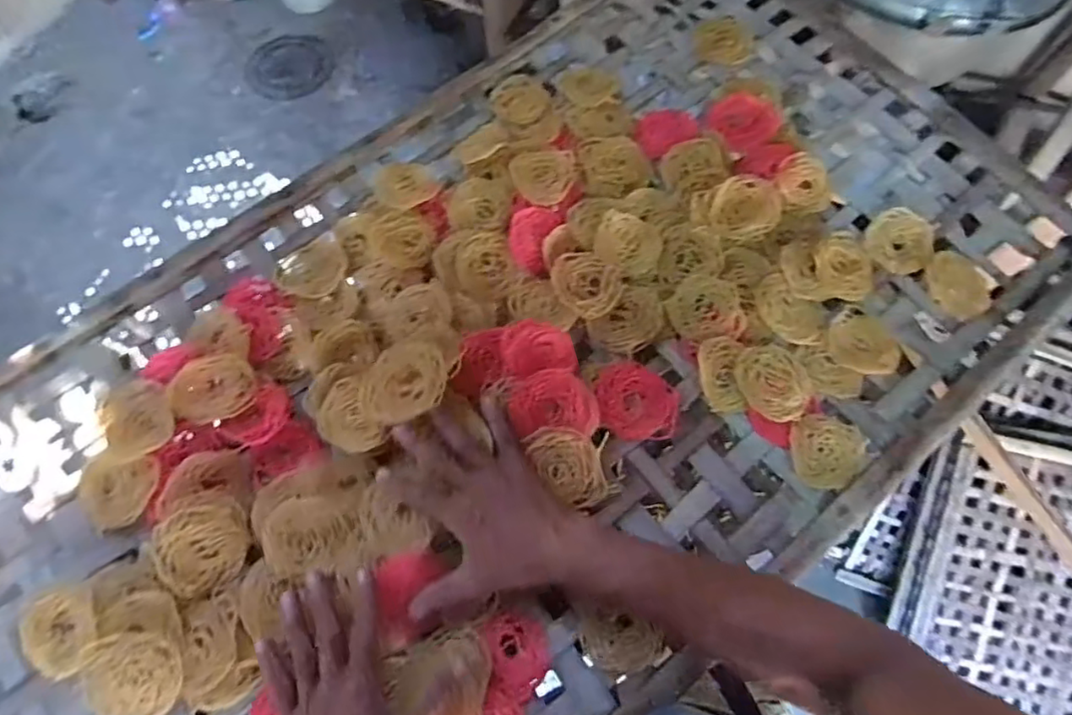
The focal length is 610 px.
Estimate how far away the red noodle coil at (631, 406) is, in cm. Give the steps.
Endpoints: (595, 399), (679, 399)
True size: about 7.9 cm
Size in the image = 679 - 595 = 84 px
Distance from the camera = focal length * true size / size in the image = 610 * 7.9 / 84 = 57.4 cm
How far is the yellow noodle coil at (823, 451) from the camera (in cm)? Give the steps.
Endpoints: (789, 451), (867, 451)
True size: about 6.9 cm
Size in the image = 867 - 789 = 78 px
Distance from the camera = focal length * true size / size in the image = 610 * 6.9 / 78 = 54.0 cm
